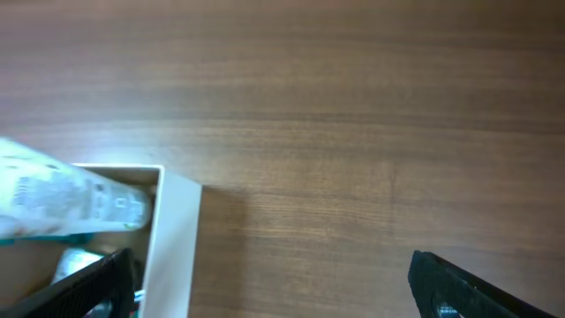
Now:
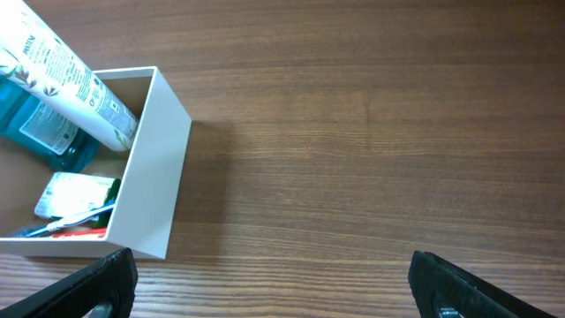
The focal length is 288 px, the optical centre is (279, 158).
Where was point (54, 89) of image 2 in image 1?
[54, 227]
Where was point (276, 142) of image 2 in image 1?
[293, 220]
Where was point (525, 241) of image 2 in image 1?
out of view
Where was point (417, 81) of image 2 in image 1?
[450, 152]
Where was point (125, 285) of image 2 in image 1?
on the gripper
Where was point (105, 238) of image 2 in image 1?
out of view
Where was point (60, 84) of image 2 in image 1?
[60, 218]
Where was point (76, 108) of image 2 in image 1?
[81, 227]
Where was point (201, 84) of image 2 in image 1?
[211, 138]
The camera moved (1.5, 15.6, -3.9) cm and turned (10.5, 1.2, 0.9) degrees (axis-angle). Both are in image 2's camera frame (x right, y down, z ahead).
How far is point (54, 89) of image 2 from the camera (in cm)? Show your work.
Match in image 1: (54, 227)
Lens distortion: small
With the camera's turn undone = (54, 227) rotated by (-10.5, -1.2, -0.9) degrees = (30, 292)
Disparity in y = 292 − 89 = 203 px
Pixels from centre = 292 − 158 = 134 px
Depth = (focal length × move down − pixels from centre × move ahead) ÷ disparity = (288 × 15.6 − 134 × (-3.9)) ÷ 203 = (4492.8 − (-522.6)) ÷ 203 = 5015.4 ÷ 203 = 24.7 cm
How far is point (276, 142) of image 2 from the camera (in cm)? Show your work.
Match in image 1: (293, 220)
Lens distortion: small
With the camera's turn undone = (293, 220) rotated by (-10.5, -1.2, -0.9) degrees = (289, 278)
Disparity in y = 278 − 142 = 136 px
Pixels from centre = 278 − 158 = 120 px
Depth = (focal length × move down − pixels from centre × move ahead) ÷ disparity = (288 × 15.6 − 120 × (-3.9)) ÷ 136 = (4492.8 − (-468)) ÷ 136 = 4960.8 ÷ 136 = 36.5 cm
